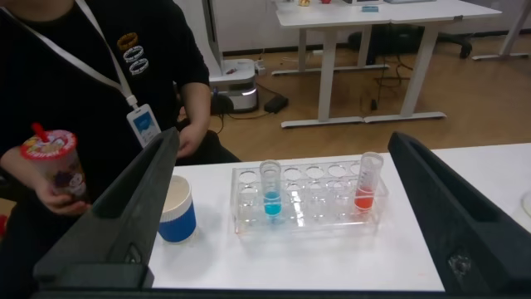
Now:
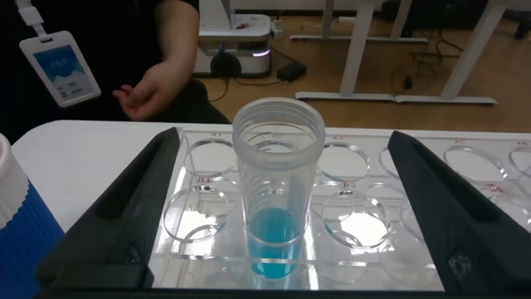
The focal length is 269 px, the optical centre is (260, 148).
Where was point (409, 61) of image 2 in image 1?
[374, 86]
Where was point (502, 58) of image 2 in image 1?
[450, 77]
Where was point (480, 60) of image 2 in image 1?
[432, 79]
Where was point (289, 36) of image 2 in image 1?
[271, 72]
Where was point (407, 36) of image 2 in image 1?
[371, 64]
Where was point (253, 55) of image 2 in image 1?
[242, 94]
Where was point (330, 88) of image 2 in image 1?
[310, 115]
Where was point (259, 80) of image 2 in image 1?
[249, 114]
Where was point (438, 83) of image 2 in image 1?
[398, 103]
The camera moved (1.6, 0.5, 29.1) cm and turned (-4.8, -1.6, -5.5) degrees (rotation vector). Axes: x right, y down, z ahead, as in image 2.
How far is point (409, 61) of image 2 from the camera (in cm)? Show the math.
In image 1: (374, 86)
Lens distortion: small
With the camera's turn undone = (374, 86) rotated by (4.8, 1.6, 5.5) degrees = (392, 73)
Parallax in x = 392 − 409 = -17 px
Pixels from centre = 392 − 260 = 132 px
Depth = (focal length × move right − pixels from centre × move ahead) ÷ parallax = (269 × 1.6 − 132 × 29.1) ÷ (-17) = (430.4 − 3841.2) ÷ (-17) = -3410.8 ÷ (-17) = 200.6 cm
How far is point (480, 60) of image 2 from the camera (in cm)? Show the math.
In image 1: (432, 79)
Lens distortion: small
With the camera's turn undone = (432, 79) rotated by (4.8, 1.6, 5.5) degrees = (454, 71)
Parallax in x = 454 − 480 = -26 px
Pixels from centre = 454 − 260 = 194 px
Depth = (focal length × move right − pixels from centre × move ahead) ÷ parallax = (269 × 1.6 − 194 × 29.1) ÷ (-26) = (430.4 − 5645.4) ÷ (-26) = -5215 ÷ (-26) = 200.6 cm
